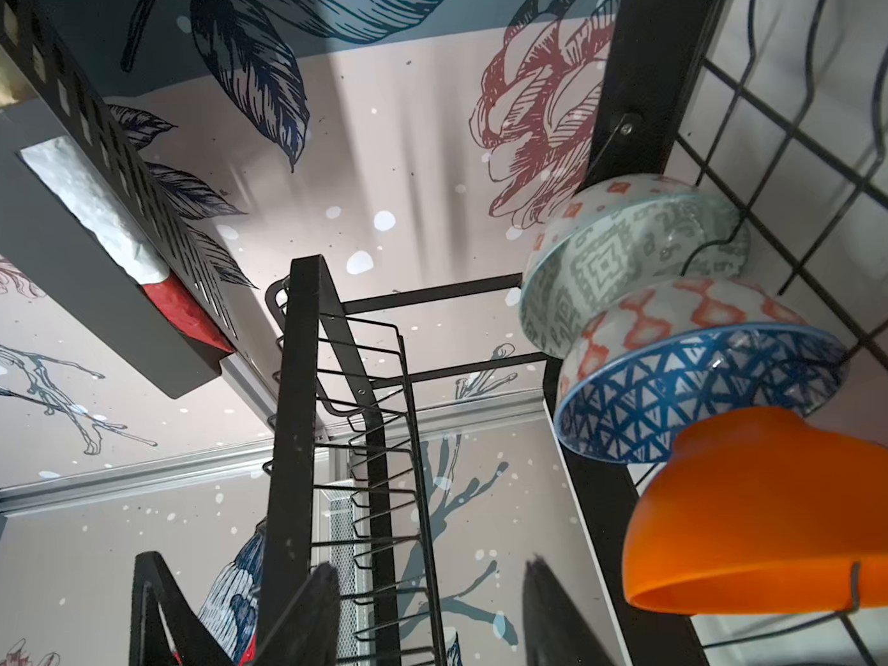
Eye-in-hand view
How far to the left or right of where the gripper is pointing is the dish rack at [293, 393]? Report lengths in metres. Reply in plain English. Taken left-right from the claw, the dish rack at [293, 393] is located 0.061 m left.
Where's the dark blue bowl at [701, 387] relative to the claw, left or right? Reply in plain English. With the gripper as reference, the dark blue bowl at [701, 387] sits to the right.
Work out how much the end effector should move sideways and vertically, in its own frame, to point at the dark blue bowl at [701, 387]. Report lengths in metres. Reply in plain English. To center the dark blue bowl at [701, 387] on the tool axis, the gripper moves 0.152 m right and 0.042 m down.
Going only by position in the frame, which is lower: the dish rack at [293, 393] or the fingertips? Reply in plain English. In the frame, the fingertips appear lower than the dish rack at [293, 393].
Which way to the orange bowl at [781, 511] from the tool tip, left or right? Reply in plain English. To line up with the orange bowl at [781, 511], the gripper must shift right.
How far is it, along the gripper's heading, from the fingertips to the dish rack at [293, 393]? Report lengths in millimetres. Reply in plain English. The approach depth from the fingertips to the dish rack at [293, 393] is about 106 mm.
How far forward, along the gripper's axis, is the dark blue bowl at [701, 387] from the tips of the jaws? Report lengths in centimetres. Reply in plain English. Counting only the direction the gripper points, the dark blue bowl at [701, 387] is ahead of the jaw tips by 13.7 cm.
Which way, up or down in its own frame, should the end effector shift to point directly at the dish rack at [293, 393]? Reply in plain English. In the gripper frame, pointing straight at the dish rack at [293, 393] requires the gripper to move down.
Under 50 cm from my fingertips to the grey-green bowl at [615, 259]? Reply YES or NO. YES
